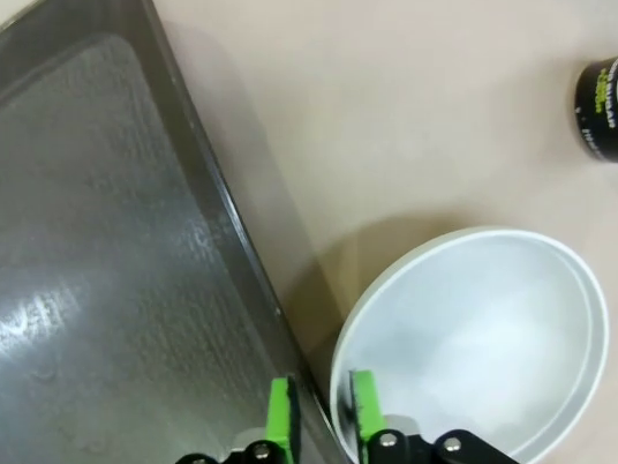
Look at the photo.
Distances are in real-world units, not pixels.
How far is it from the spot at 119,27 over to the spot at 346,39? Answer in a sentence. The distance from the spot at 119,27 to the spot at 346,39 is 9.6 centimeters.
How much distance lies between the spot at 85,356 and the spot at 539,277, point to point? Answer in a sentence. The segment joining the spot at 85,356 and the spot at 539,277 has a length of 20.5 centimeters.
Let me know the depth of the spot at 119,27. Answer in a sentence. The distance between the lens and the spot at 119,27 is 14.8 centimeters.
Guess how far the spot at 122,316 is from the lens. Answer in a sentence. Seen from the camera, the spot at 122,316 lies at a depth of 16.9 centimeters.
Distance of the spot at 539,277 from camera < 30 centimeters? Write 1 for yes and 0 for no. 1
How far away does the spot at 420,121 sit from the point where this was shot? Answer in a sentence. The camera's distance to the spot at 420,121 comes out to 17.5 centimeters.
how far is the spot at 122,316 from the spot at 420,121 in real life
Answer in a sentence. The straight-line distance between the spot at 420,121 and the spot at 122,316 is 15.6 centimeters.
